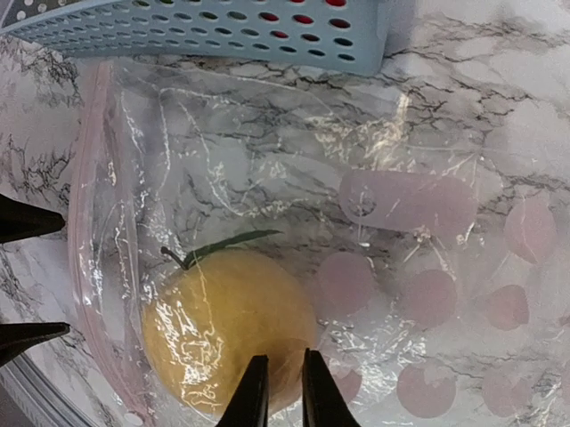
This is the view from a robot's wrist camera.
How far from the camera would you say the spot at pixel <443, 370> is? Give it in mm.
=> 135 mm
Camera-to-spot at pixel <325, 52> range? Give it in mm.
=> 131 mm
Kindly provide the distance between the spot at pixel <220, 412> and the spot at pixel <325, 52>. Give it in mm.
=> 163 mm
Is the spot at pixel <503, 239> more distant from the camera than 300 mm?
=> No
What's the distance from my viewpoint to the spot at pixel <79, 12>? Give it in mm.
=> 117 mm
